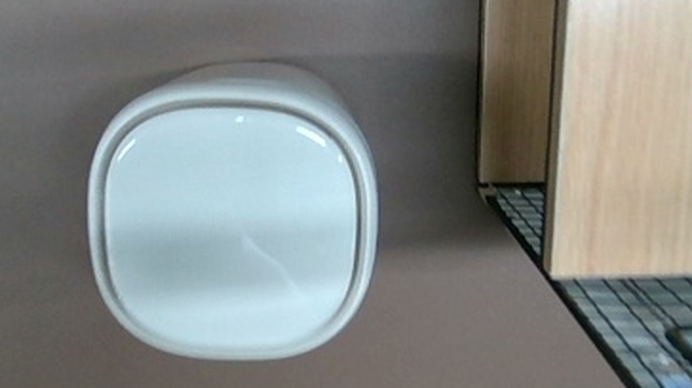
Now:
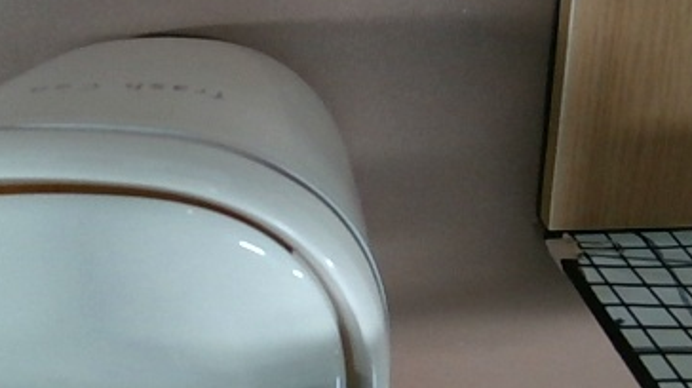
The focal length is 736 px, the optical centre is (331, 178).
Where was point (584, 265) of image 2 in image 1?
[499, 197]
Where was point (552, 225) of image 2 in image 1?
[481, 179]
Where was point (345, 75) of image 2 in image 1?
[356, 87]
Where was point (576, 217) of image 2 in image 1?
[496, 173]
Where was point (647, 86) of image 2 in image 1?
[533, 93]
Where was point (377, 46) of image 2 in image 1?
[375, 71]
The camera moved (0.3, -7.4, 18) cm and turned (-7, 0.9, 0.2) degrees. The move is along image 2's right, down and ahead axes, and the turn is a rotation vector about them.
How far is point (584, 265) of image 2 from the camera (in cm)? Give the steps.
In image 1: (499, 197)
Lens distortion: small
Without the rotation = (499, 197) rotated by (7, -0.9, -0.2) degrees = (487, 106)
Disparity in y = 106 − 265 = -159 px
Pixels from centre = 106 − 178 = -72 px
Depth = (focal length × move down − pixels from centre × move ahead) ÷ disparity = (736 × (-7.4) − (-72) × 18) ÷ (-159) = (-5446.4 − (-1296)) ÷ (-159) = -4150.4 ÷ (-159) = 26.1 cm
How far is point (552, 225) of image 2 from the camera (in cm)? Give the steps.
In image 1: (481, 179)
Lens distortion: small
Without the rotation = (481, 179) rotated by (7, -0.9, -0.2) degrees = (470, 88)
Disparity in y = 88 − 225 = -137 px
Pixels from centre = 88 − 178 = -90 px
Depth = (focal length × move down − pixels from centre × move ahead) ÷ disparity = (736 × (-7.4) − (-90) × 18) ÷ (-137) = (-5446.4 − (-1620)) ÷ (-137) = -3826.4 ÷ (-137) = 27.9 cm
